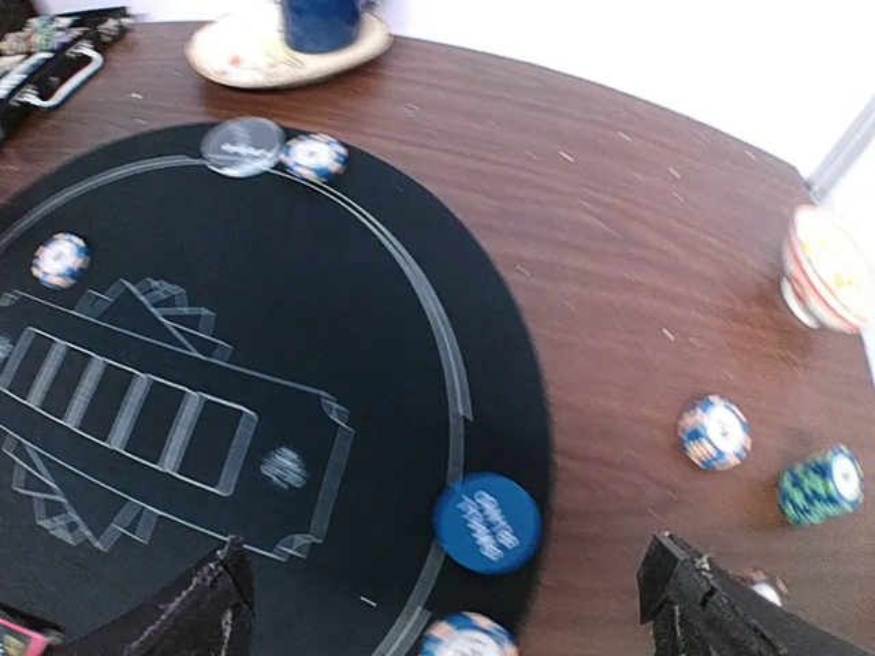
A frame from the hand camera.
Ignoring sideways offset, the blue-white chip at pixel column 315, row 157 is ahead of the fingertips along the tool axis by 10.1 inches.
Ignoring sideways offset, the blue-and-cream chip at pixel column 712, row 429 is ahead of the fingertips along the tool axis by 5.0 inches.
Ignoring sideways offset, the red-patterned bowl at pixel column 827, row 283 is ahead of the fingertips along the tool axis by 7.2 inches.
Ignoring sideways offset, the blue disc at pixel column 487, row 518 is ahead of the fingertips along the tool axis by 3.6 inches.
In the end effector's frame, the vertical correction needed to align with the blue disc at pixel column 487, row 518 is 3.2 inches down.
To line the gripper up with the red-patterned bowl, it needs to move 10.8 inches to the right.
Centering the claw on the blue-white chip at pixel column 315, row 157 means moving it 3.6 inches to the left and 2.9 inches up.
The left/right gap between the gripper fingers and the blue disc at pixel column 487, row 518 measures 0.7 inches to the right.
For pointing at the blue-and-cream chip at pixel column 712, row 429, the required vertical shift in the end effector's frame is down.
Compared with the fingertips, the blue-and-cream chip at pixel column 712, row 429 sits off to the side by 6.0 inches to the right.
